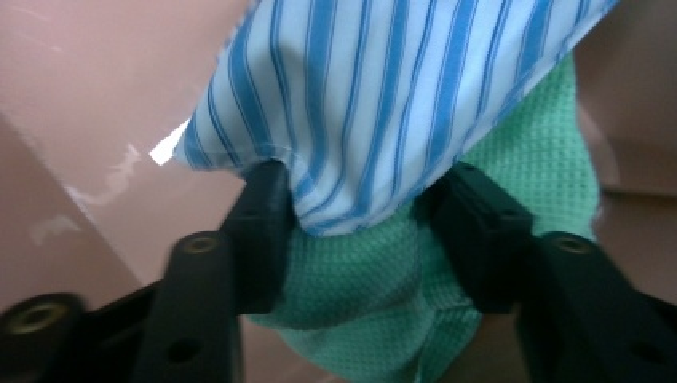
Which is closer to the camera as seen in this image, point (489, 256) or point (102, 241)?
point (489, 256)

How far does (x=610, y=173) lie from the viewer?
0.129 meters

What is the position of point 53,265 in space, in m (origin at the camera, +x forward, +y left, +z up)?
(0.120, 0.100, -0.026)

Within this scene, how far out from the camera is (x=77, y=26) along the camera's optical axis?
0.132 meters

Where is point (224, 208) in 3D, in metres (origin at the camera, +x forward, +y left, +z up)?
(0.138, 0.045, -0.007)

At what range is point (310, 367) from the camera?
0.145 m

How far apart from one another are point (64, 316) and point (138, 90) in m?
0.104

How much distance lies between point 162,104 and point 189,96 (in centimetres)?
1.1

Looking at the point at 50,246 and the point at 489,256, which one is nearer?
the point at 489,256

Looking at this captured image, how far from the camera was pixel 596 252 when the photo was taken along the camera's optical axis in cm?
6.8

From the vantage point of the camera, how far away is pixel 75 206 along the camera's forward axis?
0.139 m

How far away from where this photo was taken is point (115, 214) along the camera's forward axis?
14.0 centimetres

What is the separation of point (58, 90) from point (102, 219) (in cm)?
5.4

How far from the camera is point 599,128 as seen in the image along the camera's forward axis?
127 mm

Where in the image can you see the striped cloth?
[399,102]

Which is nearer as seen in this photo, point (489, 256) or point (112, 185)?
point (489, 256)

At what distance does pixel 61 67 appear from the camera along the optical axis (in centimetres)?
13.4

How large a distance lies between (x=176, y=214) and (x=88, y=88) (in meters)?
0.060
